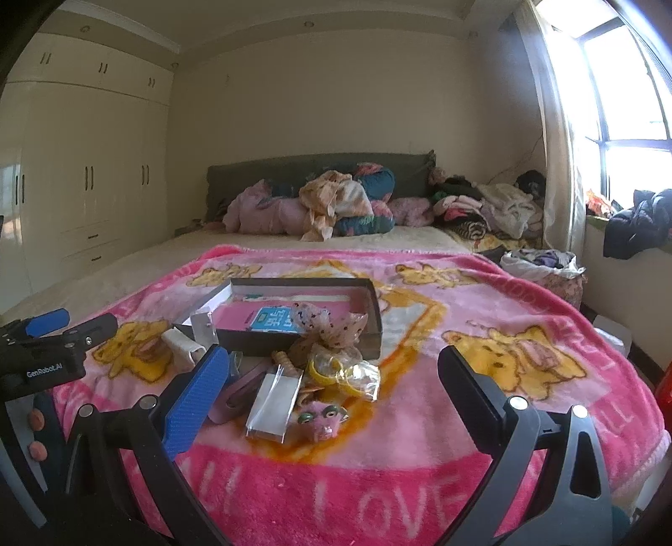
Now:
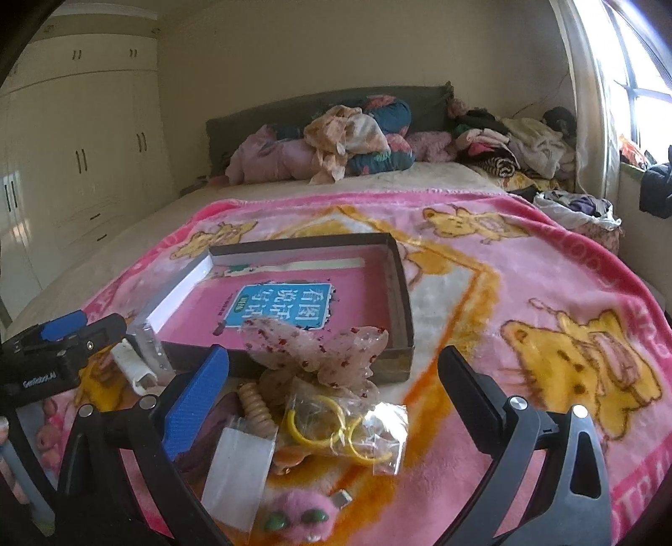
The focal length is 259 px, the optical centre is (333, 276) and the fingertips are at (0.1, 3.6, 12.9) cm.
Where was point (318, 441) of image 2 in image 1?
[329, 376]
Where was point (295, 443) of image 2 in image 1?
[312, 381]
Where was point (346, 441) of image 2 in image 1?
[345, 377]
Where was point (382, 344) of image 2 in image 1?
[365, 320]
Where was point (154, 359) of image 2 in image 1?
[207, 338]
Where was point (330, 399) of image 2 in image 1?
[334, 356]
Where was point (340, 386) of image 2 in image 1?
[340, 348]
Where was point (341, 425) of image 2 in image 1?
[341, 369]
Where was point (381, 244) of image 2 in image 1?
[362, 286]
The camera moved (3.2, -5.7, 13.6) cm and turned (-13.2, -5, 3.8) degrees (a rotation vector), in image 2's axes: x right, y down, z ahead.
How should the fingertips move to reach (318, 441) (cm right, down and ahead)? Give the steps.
Same point in image 1: (329, 376)
Lens distortion: too large to triangulate
Depth ~ 13.2 cm
Right of the camera ~ -0.9 cm
Down from the camera ~ 9.9 cm
From the fingertips = (right, down, depth) - fingertips = (-0.9, 9.9, 13.2) - (0.1, 3.6, 12.9) = (-1.0, 6.3, 0.3) cm
Between the fingers? no
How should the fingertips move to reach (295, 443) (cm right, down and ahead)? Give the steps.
Same point in image 1: (312, 381)
Lens distortion: too large to triangulate
Depth ~ 13.5 cm
Right of the camera ~ -2.4 cm
Down from the camera ~ 10.4 cm
From the fingertips = (right, down, depth) - fingertips = (-2.4, 10.4, 13.5) - (0.1, 3.6, 12.9) = (-2.5, 6.8, 0.6) cm
Between the fingers? no
